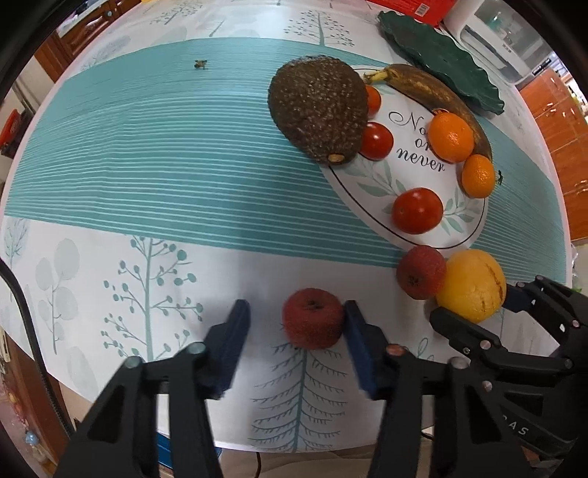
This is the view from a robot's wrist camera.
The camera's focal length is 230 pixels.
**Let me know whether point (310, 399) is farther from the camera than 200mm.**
no

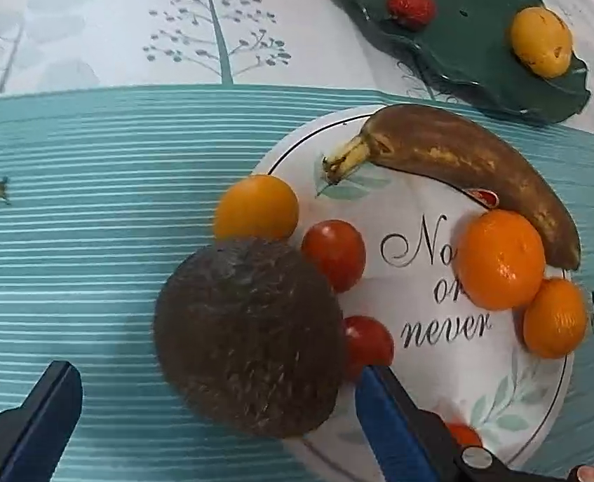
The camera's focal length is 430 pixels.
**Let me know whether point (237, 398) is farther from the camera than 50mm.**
yes

